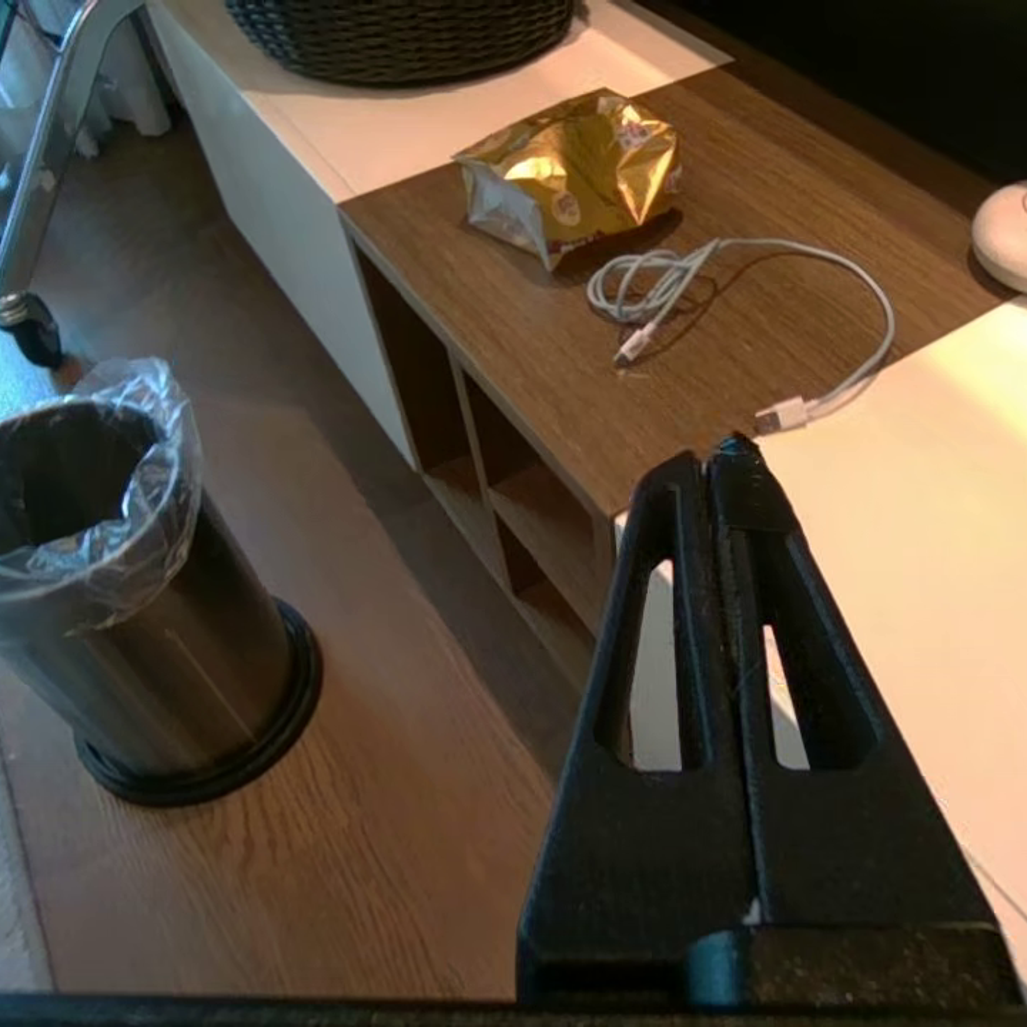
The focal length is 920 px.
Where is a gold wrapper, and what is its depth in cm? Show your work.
Location: (575, 173)
Edge pixels: (473, 225), (672, 128)
Apparent size = √((672 - 473)² + (225 - 128)²) = 221 px
Physical size ≈ 15.3 cm
Distance = focal length · physical size / apparent size = 920 · 15.3 / 221 = 63.7 cm
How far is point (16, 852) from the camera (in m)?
0.797
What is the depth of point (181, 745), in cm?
78.5
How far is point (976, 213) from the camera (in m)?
0.616
